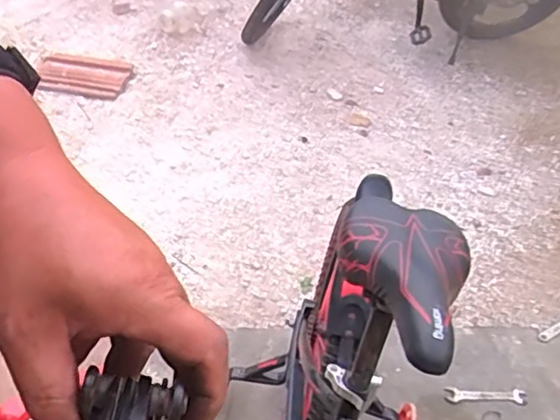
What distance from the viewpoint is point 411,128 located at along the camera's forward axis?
2025 mm

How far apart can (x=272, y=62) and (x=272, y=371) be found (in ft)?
4.808

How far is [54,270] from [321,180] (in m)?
1.635

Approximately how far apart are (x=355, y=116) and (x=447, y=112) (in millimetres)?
297

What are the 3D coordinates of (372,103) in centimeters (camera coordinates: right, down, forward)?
(31.9, -36.8, 215.9)

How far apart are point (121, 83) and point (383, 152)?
1001 millimetres

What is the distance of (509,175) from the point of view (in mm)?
1849

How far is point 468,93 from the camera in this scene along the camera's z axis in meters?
2.145

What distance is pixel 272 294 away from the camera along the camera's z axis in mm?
1566

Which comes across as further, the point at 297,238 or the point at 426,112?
the point at 426,112

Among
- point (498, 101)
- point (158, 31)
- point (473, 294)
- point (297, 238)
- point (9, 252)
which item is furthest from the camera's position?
point (158, 31)

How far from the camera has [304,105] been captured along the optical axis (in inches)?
84.31

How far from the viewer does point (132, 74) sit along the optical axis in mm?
2296

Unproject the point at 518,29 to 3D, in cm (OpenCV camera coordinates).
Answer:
(86.9, -66.1, 231.7)

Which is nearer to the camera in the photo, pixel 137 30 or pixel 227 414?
pixel 227 414

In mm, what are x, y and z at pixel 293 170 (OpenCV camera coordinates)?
(40, -121, 1909)

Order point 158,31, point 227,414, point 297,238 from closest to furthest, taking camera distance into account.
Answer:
point 227,414
point 297,238
point 158,31

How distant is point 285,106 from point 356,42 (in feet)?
1.759

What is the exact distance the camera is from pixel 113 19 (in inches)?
107.10

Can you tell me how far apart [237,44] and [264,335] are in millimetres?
1415

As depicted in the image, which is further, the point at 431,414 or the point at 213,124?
the point at 213,124

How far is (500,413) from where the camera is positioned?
130.4 centimetres

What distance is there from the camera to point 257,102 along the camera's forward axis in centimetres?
215.1
